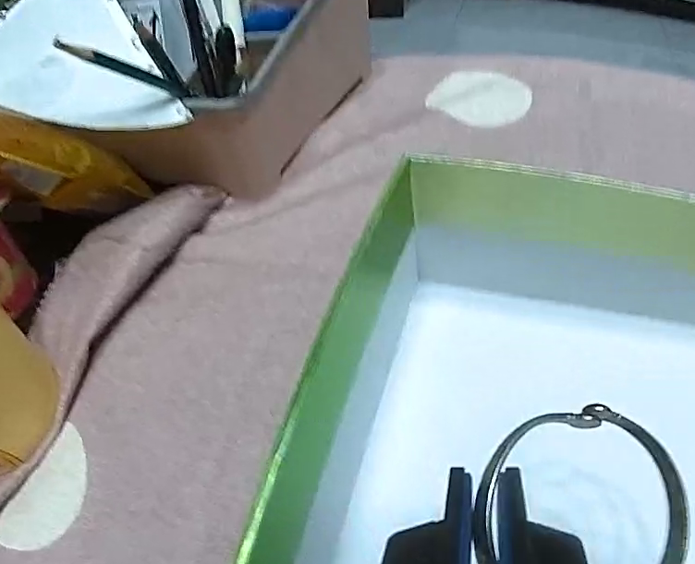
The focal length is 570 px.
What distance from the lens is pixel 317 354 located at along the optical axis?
15.8 cm

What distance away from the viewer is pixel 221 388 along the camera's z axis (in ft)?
0.798

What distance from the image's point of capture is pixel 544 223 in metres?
0.208

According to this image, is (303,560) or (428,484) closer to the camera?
(303,560)

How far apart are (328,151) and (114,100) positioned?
13.7 cm

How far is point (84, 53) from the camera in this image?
0.234 meters

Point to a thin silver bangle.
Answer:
(652,465)

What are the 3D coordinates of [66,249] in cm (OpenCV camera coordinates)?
(-18.1, -2.4, 33.0)

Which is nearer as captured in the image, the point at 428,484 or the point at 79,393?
the point at 428,484

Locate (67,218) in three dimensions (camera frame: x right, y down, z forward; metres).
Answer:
(-0.184, -0.044, 0.337)

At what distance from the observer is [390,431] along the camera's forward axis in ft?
0.701

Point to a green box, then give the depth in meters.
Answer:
(334,345), 0.167 meters

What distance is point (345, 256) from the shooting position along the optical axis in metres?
0.283

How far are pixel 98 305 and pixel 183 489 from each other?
10.7 cm

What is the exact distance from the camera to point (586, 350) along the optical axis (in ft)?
0.728

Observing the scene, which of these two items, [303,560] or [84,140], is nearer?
[303,560]

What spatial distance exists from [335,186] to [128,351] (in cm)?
14.4

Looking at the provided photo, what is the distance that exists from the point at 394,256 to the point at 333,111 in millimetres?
198

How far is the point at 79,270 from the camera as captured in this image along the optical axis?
0.285 metres
